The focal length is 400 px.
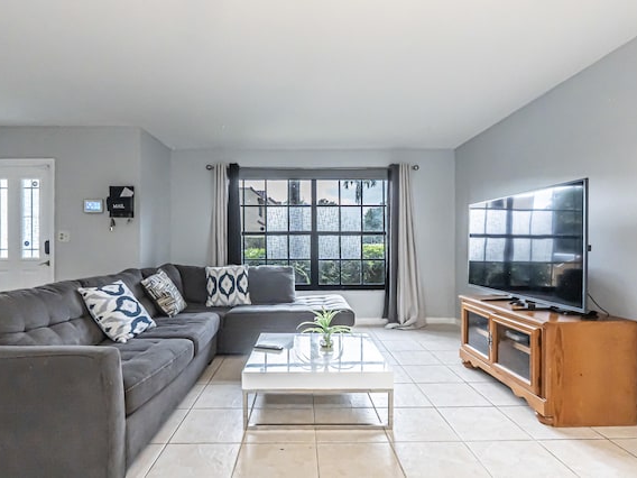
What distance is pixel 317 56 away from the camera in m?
2.63

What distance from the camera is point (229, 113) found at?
3.76 m

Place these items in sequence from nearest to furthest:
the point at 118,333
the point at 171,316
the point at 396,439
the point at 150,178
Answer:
the point at 396,439 → the point at 118,333 → the point at 171,316 → the point at 150,178

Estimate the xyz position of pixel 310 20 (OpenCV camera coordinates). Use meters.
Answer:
(-0.05, -1.21, 2.21)

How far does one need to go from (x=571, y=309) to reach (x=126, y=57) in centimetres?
331

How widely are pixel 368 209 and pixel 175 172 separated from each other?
8.49ft

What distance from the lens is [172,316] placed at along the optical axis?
358 cm

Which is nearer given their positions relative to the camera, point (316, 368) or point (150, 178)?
point (316, 368)

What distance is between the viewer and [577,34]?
2384mm

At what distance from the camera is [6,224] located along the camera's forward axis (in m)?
4.29

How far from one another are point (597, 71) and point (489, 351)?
212 cm

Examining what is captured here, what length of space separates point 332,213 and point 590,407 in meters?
3.53

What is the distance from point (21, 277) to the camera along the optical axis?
14.0 feet

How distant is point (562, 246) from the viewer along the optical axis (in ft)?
8.43

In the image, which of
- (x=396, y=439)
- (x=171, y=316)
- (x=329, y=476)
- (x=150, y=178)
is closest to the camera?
(x=329, y=476)

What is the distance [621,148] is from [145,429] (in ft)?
10.8

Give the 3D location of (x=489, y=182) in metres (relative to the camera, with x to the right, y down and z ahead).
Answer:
(1.86, -0.62, 4.35)

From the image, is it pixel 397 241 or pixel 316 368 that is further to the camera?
pixel 397 241

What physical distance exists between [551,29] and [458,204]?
9.82 ft

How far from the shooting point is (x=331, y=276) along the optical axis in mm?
5300

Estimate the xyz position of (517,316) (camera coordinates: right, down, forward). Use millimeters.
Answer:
(1326, 520, 2670)

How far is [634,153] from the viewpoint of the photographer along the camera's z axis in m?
2.49

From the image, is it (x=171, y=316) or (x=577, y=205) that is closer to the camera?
(x=577, y=205)
